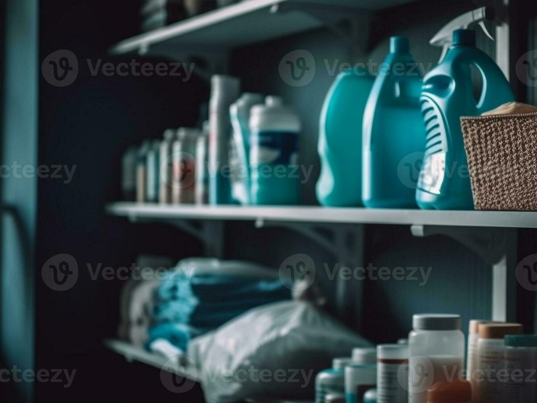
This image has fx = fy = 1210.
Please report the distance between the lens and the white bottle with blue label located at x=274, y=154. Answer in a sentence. It's about 2.54 m away.
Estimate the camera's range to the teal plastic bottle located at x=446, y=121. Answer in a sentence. It's roughly 2.02 m from the lens.
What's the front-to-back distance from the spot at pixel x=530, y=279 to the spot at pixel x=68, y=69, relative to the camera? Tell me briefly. Estimated 1.04 m.
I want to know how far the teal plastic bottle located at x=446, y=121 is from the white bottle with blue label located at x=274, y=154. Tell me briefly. approx 0.62 m
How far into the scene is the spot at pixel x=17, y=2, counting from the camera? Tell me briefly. Approximately 3.39 m.
